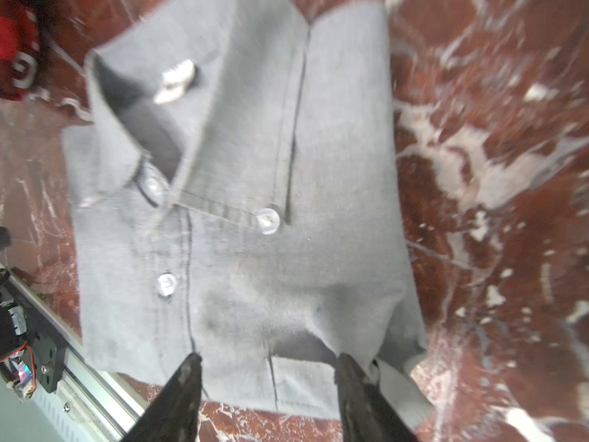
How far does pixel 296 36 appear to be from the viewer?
0.418 ft

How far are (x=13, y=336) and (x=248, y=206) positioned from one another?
1.275 ft

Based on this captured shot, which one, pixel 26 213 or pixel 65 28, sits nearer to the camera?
pixel 65 28

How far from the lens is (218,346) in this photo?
0.13 metres

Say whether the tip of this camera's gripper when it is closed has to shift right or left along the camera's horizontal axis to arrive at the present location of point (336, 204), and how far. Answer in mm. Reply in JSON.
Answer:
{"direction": "right", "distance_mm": 31}

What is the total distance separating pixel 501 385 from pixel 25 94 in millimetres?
474

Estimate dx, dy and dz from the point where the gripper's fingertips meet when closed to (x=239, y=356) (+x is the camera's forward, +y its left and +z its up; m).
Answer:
(0.033, 0.017, -0.015)

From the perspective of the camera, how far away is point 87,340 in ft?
0.63

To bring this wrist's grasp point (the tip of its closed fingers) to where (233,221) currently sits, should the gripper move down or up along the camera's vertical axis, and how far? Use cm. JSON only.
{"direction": "up", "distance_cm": 5.1}

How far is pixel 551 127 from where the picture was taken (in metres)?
0.12

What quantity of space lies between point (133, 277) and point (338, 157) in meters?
0.14

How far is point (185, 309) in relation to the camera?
0.13 meters

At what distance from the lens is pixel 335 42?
122mm

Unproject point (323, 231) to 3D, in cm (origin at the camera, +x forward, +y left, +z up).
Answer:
(11.9, -1.3, -0.5)

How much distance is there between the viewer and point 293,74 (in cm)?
12.6

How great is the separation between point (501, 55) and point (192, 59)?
0.16 metres

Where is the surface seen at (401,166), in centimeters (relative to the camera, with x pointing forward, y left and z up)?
(14.2, -5.6, 2.7)

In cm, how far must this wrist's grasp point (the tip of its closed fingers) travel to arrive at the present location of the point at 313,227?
5.9

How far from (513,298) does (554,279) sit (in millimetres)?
16

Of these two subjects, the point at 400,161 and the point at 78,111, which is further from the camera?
the point at 78,111

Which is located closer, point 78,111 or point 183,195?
point 183,195

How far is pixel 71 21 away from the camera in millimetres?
235

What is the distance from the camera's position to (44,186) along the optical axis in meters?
0.27

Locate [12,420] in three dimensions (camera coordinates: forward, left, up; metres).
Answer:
(0.325, 0.428, -0.285)

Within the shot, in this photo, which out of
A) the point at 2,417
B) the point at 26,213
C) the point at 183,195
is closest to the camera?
the point at 183,195

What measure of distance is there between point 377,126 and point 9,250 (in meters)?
0.50

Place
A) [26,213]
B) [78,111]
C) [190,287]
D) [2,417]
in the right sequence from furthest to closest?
1. [2,417]
2. [26,213]
3. [78,111]
4. [190,287]
